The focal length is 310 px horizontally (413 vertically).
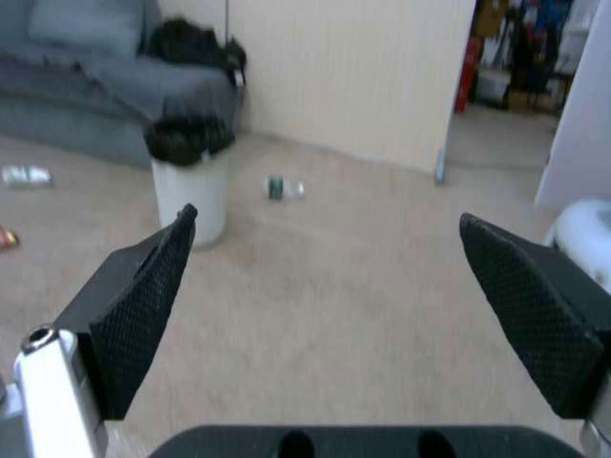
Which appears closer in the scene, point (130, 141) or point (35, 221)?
point (35, 221)

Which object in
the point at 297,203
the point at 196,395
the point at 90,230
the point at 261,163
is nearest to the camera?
the point at 196,395

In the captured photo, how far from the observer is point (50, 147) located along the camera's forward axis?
1.45 meters

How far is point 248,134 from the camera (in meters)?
1.93

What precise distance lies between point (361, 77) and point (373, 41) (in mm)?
149

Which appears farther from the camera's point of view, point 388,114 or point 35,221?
point 388,114

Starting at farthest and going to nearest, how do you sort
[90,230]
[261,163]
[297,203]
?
[261,163] > [297,203] > [90,230]

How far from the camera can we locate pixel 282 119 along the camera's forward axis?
190.3 cm

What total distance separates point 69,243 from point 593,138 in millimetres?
2075

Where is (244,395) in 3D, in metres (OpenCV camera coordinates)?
(-0.118, 0.234, 0.595)

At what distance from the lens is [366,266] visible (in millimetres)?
975

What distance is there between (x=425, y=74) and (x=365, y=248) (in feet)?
3.20

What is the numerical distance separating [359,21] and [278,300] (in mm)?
1330

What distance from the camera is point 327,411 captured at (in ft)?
1.92

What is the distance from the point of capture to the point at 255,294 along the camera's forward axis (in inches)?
32.25

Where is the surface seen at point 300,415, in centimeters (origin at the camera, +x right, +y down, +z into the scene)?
(-1.1, 25.5, 57.5)

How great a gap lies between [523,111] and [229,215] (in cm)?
492.3

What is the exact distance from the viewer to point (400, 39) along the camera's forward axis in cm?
161.8

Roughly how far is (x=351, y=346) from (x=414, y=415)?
17.1cm

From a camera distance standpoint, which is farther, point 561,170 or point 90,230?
point 561,170

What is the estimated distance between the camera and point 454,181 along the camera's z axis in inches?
66.50

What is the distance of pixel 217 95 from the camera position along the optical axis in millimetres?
1548

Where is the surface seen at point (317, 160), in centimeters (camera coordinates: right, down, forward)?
(6.0, -28.9, 169.8)
